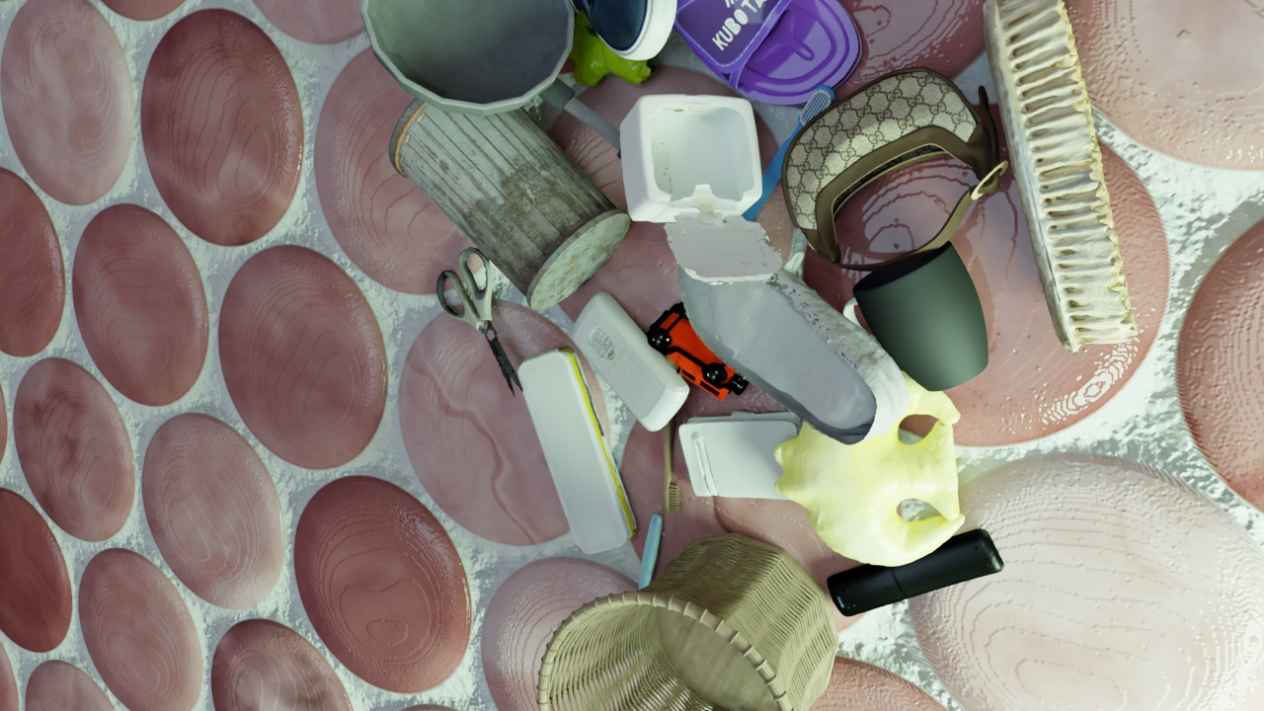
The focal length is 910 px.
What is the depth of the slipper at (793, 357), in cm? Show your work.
Opposite edges: (678, 269), (884, 431)
Actual span parallel to the image plane ~ 21.6 cm
Apparent span = sqrt((884 - 678)**2 + (431 - 269)**2) = 262 px
Depth = focal length * actual span / apparent span = 910 * 21.6 / 262 = 75.0 cm
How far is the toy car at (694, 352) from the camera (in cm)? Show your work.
Opposite edges: (666, 310), (738, 395)
Actual span parallel to the image plane ~ 10.1 cm
Apparent span = sqrt((738 - 666)**2 + (395 - 310)**2) = 111 px
Depth = focal length * actual span / apparent span = 910 * 10.1 / 111 = 82.8 cm
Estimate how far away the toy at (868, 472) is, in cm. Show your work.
Opposite edges: (775, 484), (958, 483)
Actual span parallel to the image plane ~ 15.5 cm
Apparent span = sqrt((958 - 775)**2 + (484 - 483)**2) = 183 px
Depth = focal length * actual span / apparent span = 910 * 15.5 / 183 = 77.1 cm
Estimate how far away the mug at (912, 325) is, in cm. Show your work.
Opposite edges: (899, 261), (954, 387)
Actual span parallel to the image plane ~ 11.1 cm
Apparent span = sqrt((954 - 899)**2 + (387 - 261)**2) = 137 px
Depth = focal length * actual span / apparent span = 910 * 11.1 / 137 = 73.7 cm
